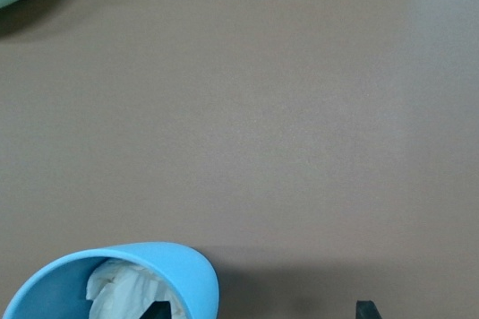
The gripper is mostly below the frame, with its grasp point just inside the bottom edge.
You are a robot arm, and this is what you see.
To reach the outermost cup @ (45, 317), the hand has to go left.
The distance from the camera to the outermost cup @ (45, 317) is 0.156 metres.
